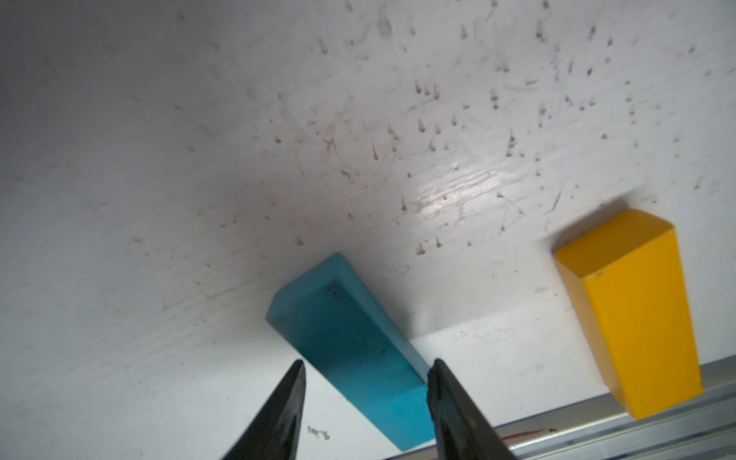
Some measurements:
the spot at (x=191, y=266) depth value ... 9 cm
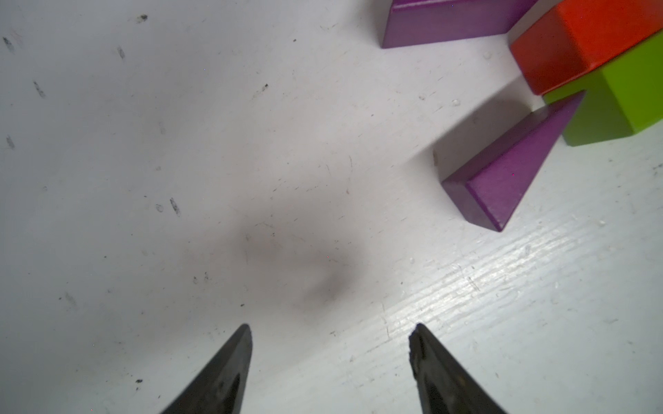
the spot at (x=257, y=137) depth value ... 14 cm
